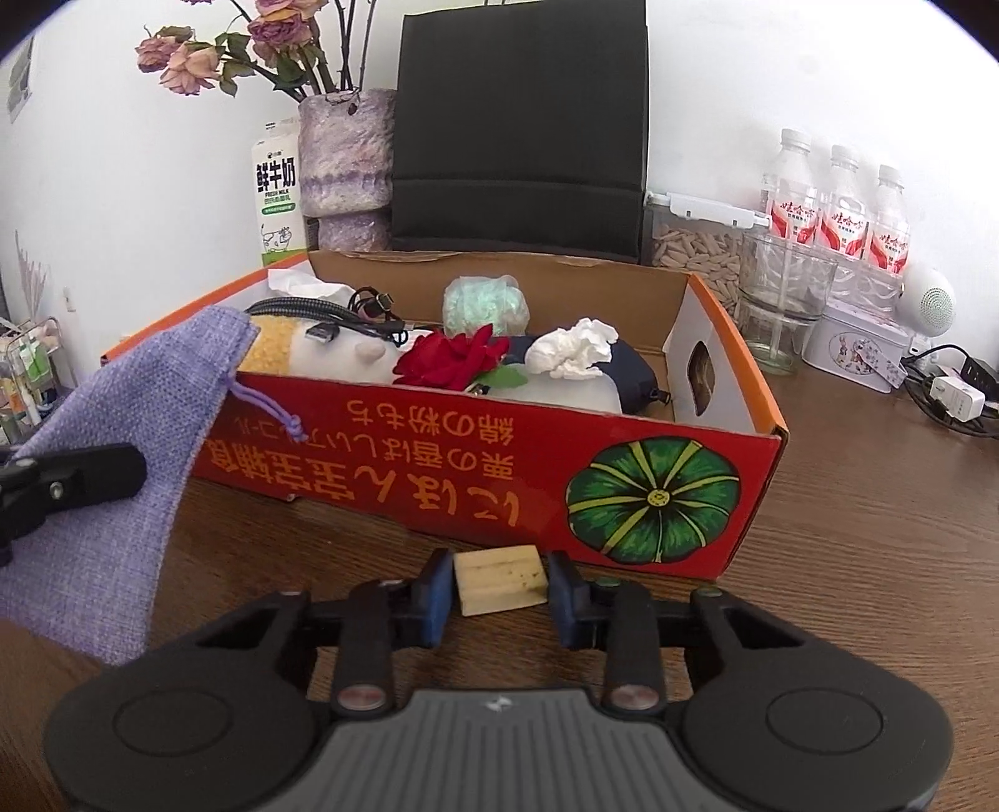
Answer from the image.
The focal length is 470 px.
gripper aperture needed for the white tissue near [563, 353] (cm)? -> Roughly 2.4 cm.
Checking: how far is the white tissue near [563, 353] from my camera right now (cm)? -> Roughly 19.9 cm.
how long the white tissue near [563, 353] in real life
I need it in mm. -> Roughly 35 mm.
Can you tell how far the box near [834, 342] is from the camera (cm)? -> Roughly 34.0 cm.
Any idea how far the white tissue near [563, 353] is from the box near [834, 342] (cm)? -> Roughly 31.9 cm.
